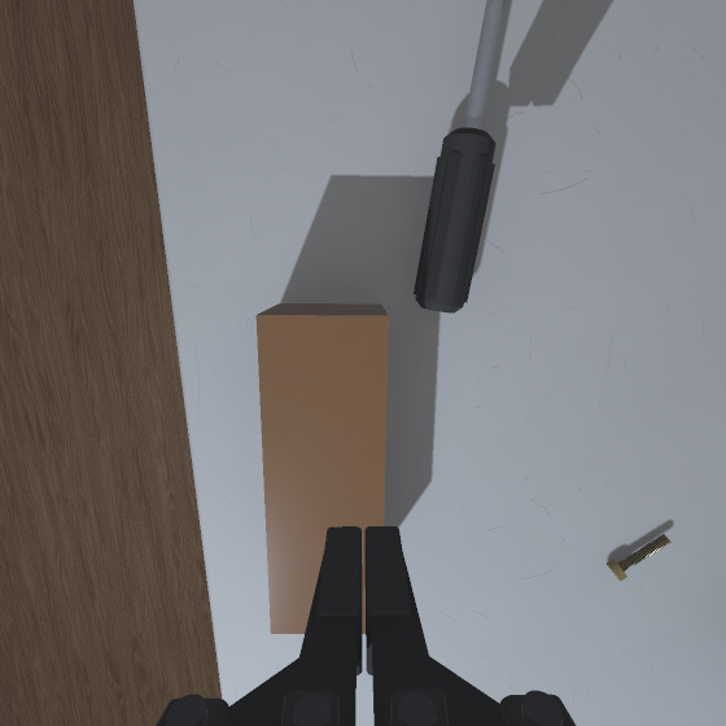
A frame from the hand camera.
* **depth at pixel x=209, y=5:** 16 cm.
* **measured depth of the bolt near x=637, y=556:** 21 cm.
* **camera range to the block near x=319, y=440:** 16 cm.
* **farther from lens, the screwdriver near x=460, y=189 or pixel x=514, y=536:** Pixel x=514, y=536.
